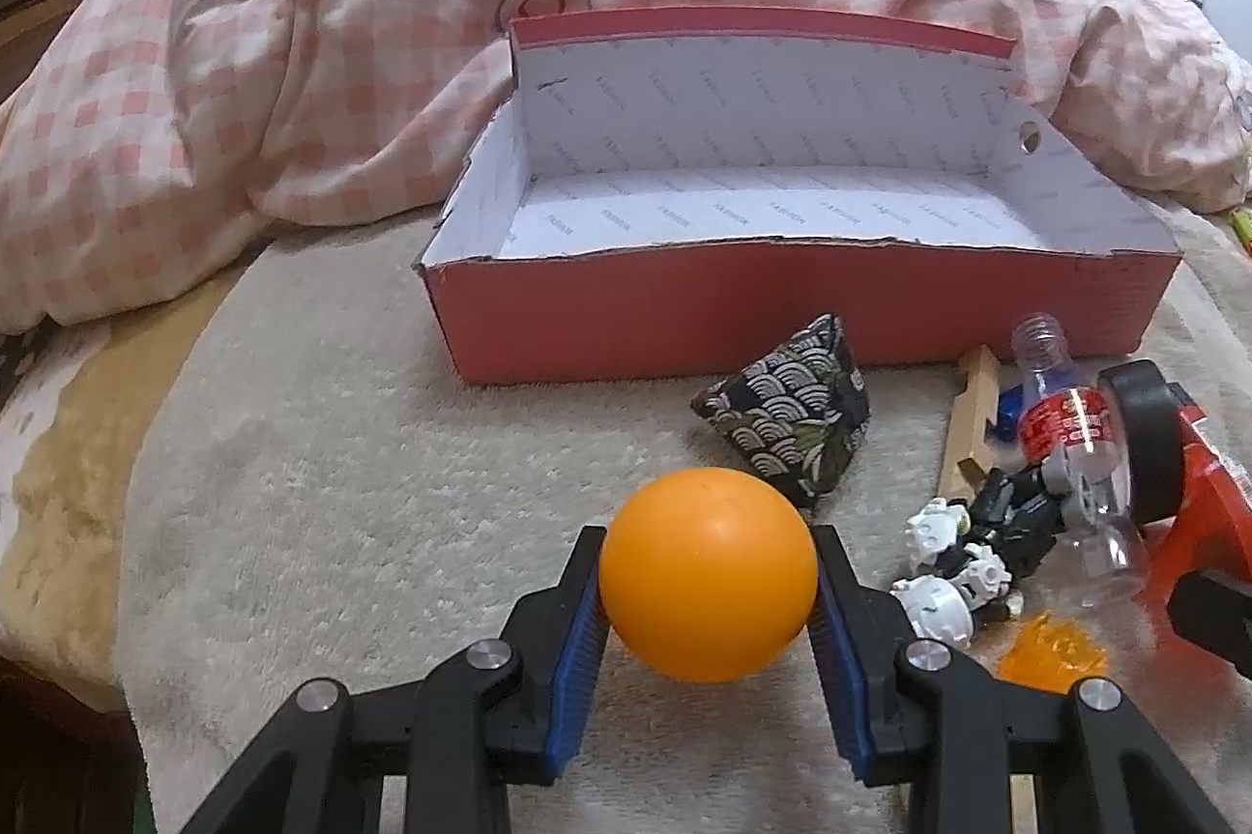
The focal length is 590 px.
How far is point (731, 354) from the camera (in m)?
0.192
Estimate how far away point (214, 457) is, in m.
0.156
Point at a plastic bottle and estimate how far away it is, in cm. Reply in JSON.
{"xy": [1070, 437], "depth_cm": 14.3}
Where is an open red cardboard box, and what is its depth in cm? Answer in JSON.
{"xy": [790, 311], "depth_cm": 18.2}
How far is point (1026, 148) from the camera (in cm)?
27.2
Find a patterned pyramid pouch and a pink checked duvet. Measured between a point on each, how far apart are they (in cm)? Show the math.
Patterned pyramid pouch: at (790, 408), depth ≈ 15.0 cm
Pink checked duvet: at (306, 60), depth ≈ 22.3 cm
Offset in the image plane ≈ 29.0 cm
Depth offset = 22.3 - 15.0 = 7.3 cm
Total distance = √(offset in the image plane² + depth offset²) = √(29.0² + 7.3²) = 29.9 cm
